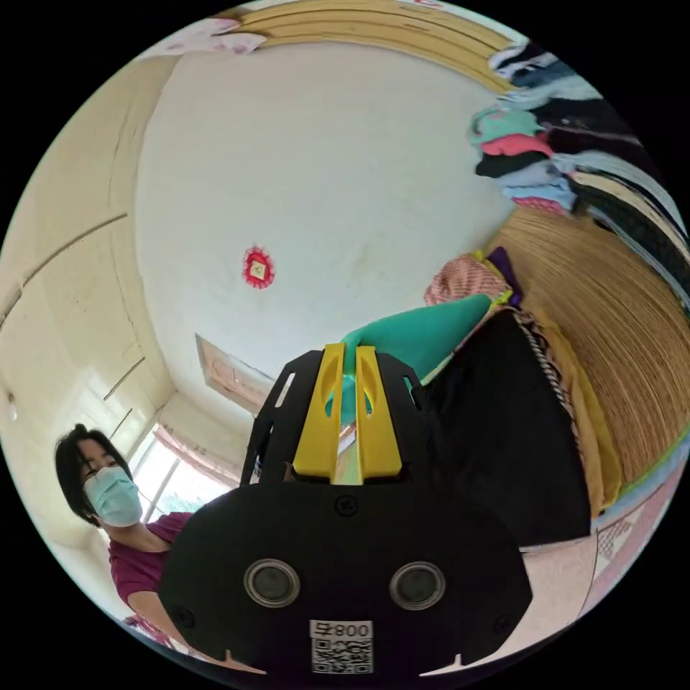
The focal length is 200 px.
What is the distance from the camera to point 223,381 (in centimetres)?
276.7

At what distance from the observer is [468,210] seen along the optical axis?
871 millimetres

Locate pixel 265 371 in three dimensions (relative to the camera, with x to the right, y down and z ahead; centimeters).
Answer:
(-95.7, 24.6, 217.6)

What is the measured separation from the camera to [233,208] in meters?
1.147

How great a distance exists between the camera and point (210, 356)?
2.406 meters

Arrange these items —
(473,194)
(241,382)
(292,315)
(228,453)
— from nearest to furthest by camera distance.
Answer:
1. (473,194)
2. (292,315)
3. (241,382)
4. (228,453)

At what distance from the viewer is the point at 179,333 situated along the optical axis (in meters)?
2.229

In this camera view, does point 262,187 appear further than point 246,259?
No

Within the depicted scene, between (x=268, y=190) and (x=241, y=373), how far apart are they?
2.125 meters

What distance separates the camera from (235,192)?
1068 millimetres

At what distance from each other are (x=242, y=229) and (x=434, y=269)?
55.12 inches

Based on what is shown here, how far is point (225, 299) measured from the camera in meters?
1.681

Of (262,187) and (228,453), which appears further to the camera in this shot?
(228,453)

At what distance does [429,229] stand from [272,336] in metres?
1.540

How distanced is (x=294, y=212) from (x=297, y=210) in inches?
0.91

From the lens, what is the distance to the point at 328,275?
52.83 inches

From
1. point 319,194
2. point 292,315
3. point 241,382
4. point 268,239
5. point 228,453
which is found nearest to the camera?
point 319,194

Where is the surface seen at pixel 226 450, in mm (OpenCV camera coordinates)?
(-2462, 1985, 3306)

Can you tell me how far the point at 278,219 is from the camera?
1162mm

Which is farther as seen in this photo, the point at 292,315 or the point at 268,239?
the point at 292,315

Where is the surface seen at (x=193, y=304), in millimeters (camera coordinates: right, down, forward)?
(-1737, -508, 1827)

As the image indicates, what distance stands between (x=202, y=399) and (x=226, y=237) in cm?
338.2

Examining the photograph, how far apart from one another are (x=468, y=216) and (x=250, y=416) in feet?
12.044
